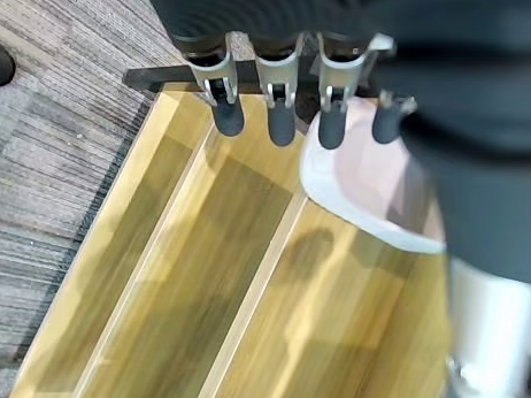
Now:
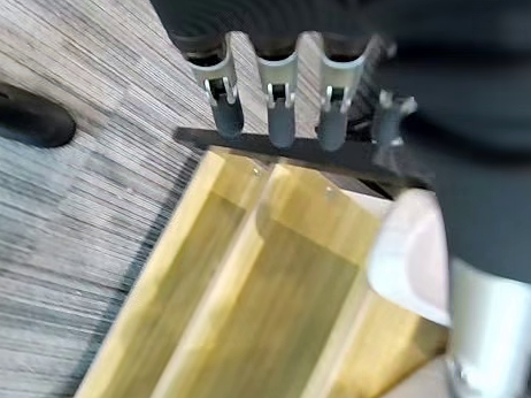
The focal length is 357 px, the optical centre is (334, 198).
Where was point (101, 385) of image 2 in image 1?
[60, 332]
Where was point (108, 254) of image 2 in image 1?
[60, 203]
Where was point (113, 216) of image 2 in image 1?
[63, 164]
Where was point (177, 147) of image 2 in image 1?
[128, 92]
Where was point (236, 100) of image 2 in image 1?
on the gripper
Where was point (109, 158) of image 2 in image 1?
[55, 100]
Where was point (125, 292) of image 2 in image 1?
[80, 242]
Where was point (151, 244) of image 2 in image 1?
[104, 193]
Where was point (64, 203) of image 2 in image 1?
[9, 147]
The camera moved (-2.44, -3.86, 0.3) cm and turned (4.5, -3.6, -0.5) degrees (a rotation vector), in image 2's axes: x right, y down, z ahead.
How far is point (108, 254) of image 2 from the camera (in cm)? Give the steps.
In image 1: (60, 203)
Lens distortion: small
Corrected for the turn = (60, 203) rotated by (-4.5, 3.6, 0.5) degrees = (93, 228)
Disparity in y = 228 - 254 = -26 px
Pixels from centre = 228 - 198 = 30 px
Depth = (focal length * move down - pixels from centre * move ahead) / disparity = (357 * (-3.86) - 30 * 0.3) / (-26) = (-1378.02 - 9) / (-26) = -1387.02 / (-26) = 53.3 cm
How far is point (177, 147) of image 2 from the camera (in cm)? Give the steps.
In image 1: (128, 92)
Lens distortion: small
Corrected for the turn = (128, 92) rotated by (-4.5, 3.6, 0.5) degrees = (161, 123)
Disparity in y = 123 - 147 = -24 px
Pixels from centre = 123 - 198 = -75 px
Depth = (focal length * move down - pixels from centre * move ahead) / disparity = (357 * (-3.86) - (-75) * 0.3) / (-24) = (-1378.02 - (-22.5)) / (-24) = -1355.52 / (-24) = 56.5 cm
